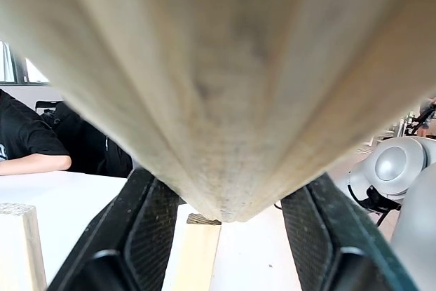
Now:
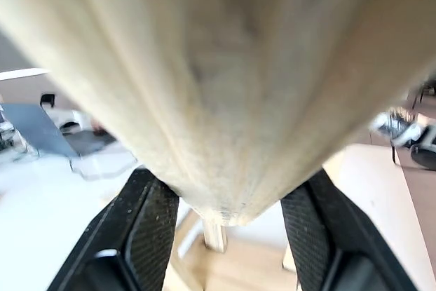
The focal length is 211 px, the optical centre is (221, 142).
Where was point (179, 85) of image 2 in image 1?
moved
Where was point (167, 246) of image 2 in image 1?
on the gripper
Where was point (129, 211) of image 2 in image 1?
on the gripper
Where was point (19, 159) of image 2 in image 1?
out of view
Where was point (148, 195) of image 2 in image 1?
on the gripper
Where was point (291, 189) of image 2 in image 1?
on the gripper
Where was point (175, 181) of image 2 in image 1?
on the gripper
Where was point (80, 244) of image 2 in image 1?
on the gripper
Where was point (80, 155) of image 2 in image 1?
out of view
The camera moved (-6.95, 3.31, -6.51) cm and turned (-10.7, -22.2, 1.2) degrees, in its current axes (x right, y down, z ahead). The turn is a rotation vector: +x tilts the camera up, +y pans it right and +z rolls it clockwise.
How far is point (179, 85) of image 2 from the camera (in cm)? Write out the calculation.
Same point in image 1: it moved, so can't triangulate
Depth ≈ 4.1 cm
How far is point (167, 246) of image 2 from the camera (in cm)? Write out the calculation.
Same point in image 1: it moves with the camera, so can't triangulate
Depth ≈ 7.4 cm
